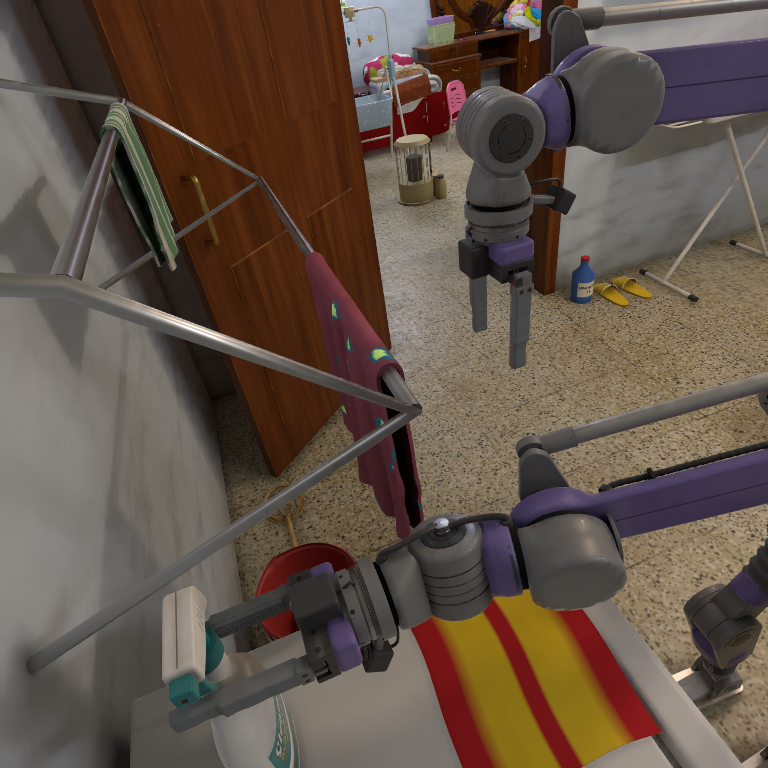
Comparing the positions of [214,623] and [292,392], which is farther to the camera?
[292,392]

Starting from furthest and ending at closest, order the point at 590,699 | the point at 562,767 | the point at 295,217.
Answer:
the point at 295,217 → the point at 590,699 → the point at 562,767

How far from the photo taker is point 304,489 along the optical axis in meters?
0.489

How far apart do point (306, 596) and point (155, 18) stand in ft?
4.510

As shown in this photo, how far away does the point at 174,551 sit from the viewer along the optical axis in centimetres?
108.9

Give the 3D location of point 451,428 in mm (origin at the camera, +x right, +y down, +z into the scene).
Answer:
(275, 182, 2115)

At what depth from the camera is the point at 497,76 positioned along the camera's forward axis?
21.571ft

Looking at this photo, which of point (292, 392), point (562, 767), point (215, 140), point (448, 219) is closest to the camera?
point (562, 767)

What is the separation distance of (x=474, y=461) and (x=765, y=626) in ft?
3.135

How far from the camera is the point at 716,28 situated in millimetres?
2327

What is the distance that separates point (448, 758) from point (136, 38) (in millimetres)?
1484

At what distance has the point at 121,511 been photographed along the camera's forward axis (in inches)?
34.18

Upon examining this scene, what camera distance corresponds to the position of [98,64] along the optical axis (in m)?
1.653

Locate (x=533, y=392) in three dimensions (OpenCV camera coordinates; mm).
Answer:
(641, 36, 2221)

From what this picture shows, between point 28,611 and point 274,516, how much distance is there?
137.7 centimetres

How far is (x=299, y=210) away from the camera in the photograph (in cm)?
179.1

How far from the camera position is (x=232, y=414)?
7.795 feet

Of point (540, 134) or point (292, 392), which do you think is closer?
point (540, 134)

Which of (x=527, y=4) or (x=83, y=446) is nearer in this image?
(x=83, y=446)

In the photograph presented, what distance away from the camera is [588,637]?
598mm

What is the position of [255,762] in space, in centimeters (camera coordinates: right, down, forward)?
(-11.2, 32.9, 45.1)

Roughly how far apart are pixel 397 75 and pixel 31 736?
20.117 ft

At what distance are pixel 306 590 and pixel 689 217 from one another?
3.237 m
